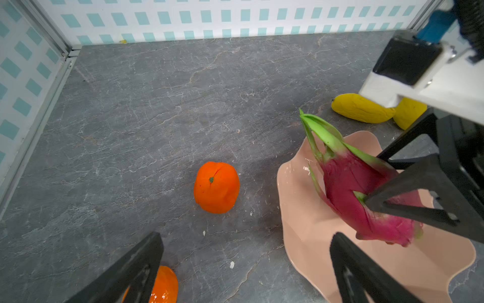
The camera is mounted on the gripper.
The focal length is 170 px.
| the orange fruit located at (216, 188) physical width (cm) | 6 |
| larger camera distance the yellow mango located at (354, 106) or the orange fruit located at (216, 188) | yellow mango |
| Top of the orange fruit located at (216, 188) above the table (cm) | 7 |
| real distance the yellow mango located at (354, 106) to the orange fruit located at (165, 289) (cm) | 44 |
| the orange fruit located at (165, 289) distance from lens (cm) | 20 |
